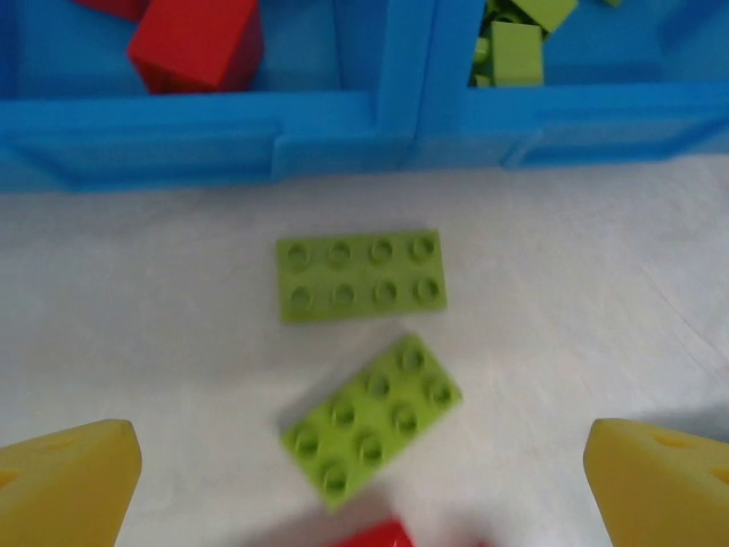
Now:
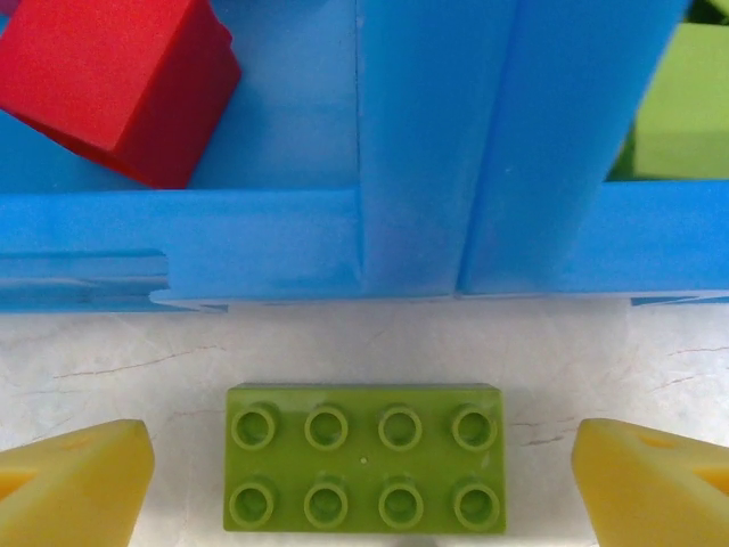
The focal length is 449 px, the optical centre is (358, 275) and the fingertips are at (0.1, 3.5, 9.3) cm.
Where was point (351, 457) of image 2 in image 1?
[356, 269]
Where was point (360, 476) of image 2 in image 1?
[362, 279]
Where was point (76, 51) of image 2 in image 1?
[187, 31]
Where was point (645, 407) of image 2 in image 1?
[519, 245]
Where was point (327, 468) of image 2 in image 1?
[342, 276]
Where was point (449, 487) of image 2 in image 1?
[414, 280]
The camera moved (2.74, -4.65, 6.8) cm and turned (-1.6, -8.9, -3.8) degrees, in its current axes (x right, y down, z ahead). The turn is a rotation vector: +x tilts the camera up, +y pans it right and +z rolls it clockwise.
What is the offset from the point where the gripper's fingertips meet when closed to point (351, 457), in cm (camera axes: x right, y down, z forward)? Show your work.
Same point in image 1: (356, 269)
Lens distortion: small
With the camera's turn undone = (356, 269) rotated by (1.6, 8.9, 3.8) degrees = (427, 259)
Parallax in y = 259 - 457 = -198 px
Pixels from centre = 259 - 275 = -16 px
Depth = (focal length · move down - pixels from centre · move ahead) / parallax = (449 · (-4.65) - (-16) · 6.8) / (-198) = (-2087.85 - (-108.8)) / (-198) = -1979.05 / (-198) = 10.0 cm
Right of the camera = (x - centre x) · depth / focal length = (351 - 358) · 10.0 / 449 = -0.2 cm
Down from the camera = (y - centre y) · depth / focal length = (457 - 275) · 10.0 / 449 = 4.1 cm
From the fingertips = (right, down, depth) - fingertips = (-0.2, 4.1, 10.0) - (0.1, 3.5, 9.3) = (-0.3, 0.6, 0.7) cm
Is that point where the fingertips would close? yes
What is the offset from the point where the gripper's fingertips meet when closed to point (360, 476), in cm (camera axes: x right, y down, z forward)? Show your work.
Same point in image 1: (362, 279)
Lens distortion: small
With the camera's turn undone = (362, 279) rotated by (1.6, 8.9, 3.8) degrees = (433, 269)
Parallax in y = 269 - 476 = -207 px
Pixels from centre = 269 - 275 = -6 px
Depth = (focal length · move down - pixels from centre · move ahead) / parallax = (449 · (-4.65) - (-6) · 6.8) / (-207) = (-2087.85 - (-40.8)) / (-207) = -2047.05 / (-207) = 9.9 cm
Right of the camera = (x - centre x) · depth / focal length = (360 - 358) · 9.9 / 449 = 0.0 cm
Down from the camera = (y - centre y) · depth / focal length = (476 - 275) · 9.9 / 449 = 4.4 cm
From the fingertips = (right, down, depth) - fingertips = (0.0, 4.4, 9.9) - (0.1, 3.5, 9.3) = (-0.1, 0.9, 0.6) cm
Is that point where the fingertips would close? maybe
